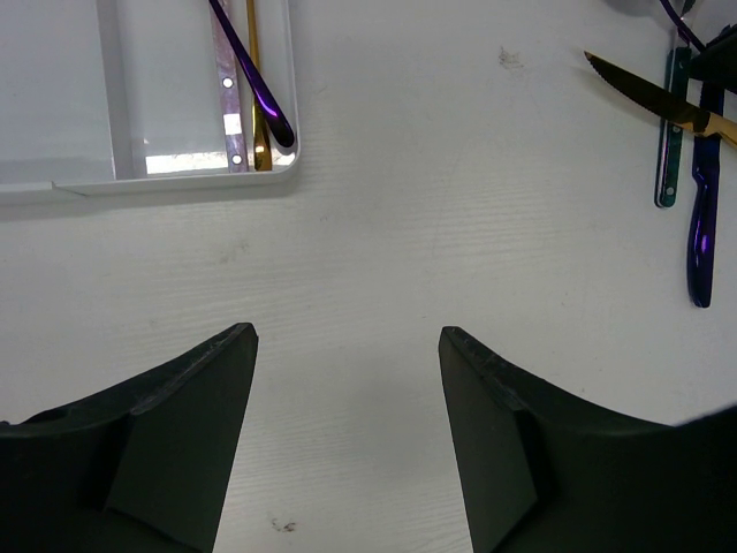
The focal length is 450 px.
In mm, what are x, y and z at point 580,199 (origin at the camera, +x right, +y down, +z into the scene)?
(158, -61, 325)

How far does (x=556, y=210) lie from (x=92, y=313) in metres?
0.319

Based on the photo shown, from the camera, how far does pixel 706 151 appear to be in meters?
0.336

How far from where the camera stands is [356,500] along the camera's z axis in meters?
0.310

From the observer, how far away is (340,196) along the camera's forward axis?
29.8 cm

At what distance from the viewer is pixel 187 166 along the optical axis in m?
0.278

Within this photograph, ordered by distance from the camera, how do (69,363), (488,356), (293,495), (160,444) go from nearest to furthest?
(160,444) → (488,356) → (69,363) → (293,495)

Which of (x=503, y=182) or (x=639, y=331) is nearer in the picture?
(x=503, y=182)

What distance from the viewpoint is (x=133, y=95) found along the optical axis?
0.888 feet

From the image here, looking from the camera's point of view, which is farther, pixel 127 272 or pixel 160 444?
pixel 127 272

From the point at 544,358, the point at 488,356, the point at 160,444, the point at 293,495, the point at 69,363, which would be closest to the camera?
the point at 160,444

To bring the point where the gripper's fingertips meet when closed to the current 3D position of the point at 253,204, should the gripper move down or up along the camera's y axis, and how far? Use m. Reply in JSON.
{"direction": "up", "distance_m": 0.068}

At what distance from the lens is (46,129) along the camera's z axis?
0.264 meters

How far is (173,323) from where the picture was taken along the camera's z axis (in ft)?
0.935

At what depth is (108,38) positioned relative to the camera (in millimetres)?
267

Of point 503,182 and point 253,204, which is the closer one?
point 253,204

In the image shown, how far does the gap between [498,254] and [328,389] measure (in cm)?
15.1

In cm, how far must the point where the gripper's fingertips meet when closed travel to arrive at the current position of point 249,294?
15.8

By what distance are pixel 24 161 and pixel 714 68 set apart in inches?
18.25

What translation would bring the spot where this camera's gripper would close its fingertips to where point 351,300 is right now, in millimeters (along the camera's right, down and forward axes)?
(-3, -6, 153)

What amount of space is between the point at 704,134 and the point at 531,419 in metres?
0.369

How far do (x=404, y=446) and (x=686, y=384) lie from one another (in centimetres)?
23.0

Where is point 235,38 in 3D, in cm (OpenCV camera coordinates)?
(-7.8, -14.8, 26.9)

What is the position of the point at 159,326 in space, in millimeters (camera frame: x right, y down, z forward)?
(-130, 27, 284)

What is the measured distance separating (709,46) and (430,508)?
38.5 centimetres

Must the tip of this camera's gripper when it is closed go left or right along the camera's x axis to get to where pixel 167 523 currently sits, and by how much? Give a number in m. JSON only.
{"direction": "left", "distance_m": 0.033}

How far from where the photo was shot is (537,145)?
318 mm
